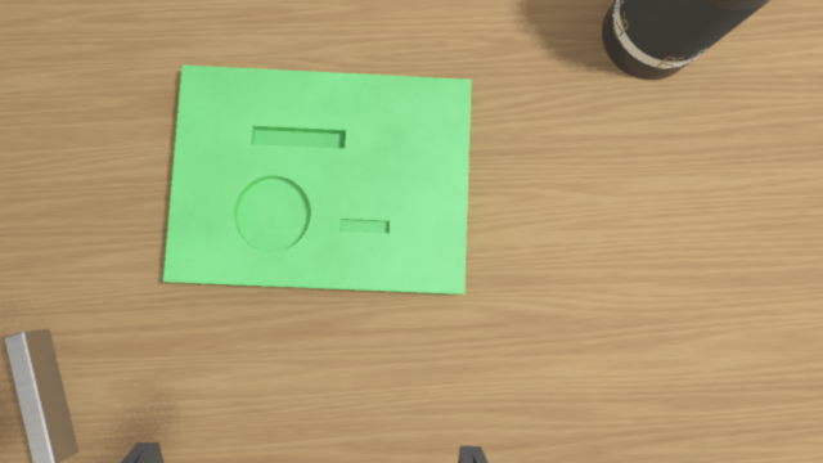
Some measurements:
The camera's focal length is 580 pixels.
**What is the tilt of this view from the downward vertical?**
6°

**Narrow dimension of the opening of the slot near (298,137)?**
0.9 centimeters

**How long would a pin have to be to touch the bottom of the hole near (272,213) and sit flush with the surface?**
0.6 centimeters

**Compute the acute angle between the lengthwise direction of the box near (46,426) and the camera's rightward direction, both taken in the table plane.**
73°

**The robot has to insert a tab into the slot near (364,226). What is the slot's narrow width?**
0.6 centimeters

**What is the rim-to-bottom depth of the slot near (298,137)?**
0.8 centimeters

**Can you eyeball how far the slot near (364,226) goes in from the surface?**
0.4 centimeters

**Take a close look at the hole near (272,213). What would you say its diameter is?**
3.7 centimeters

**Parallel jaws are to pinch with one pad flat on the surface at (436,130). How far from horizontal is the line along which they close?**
90°

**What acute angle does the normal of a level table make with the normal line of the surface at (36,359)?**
89°

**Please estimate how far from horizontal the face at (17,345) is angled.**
2°

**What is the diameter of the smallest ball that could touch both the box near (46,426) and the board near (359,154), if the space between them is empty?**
6.1 centimeters

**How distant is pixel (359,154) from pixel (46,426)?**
18.5 centimeters

